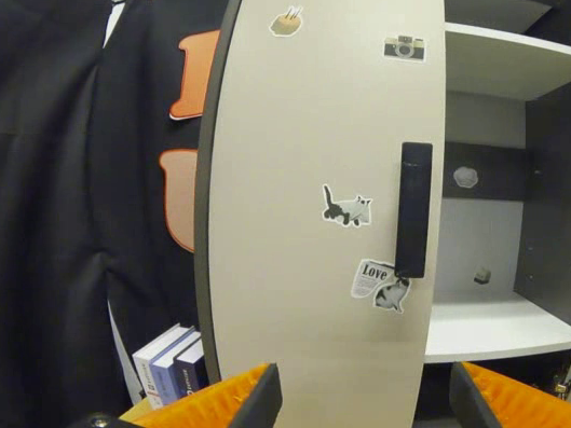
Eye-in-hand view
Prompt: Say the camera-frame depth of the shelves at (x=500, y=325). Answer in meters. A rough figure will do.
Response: About 0.45 metres.

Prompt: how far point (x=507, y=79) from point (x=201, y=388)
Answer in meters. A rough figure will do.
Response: The distance is about 0.80 metres.

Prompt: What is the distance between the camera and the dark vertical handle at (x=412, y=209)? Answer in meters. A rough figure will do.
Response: 0.33 metres.

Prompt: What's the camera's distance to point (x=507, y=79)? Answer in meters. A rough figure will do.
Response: About 0.47 metres from the camera.

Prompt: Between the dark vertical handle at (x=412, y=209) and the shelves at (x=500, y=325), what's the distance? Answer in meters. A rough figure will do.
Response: Estimated: 0.32 metres.

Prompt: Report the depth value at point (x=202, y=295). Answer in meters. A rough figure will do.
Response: Depth: 0.42 metres.

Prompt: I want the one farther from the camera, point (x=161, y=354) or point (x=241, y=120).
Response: Looks like point (x=161, y=354).

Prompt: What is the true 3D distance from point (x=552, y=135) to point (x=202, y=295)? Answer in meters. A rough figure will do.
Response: 0.66 metres

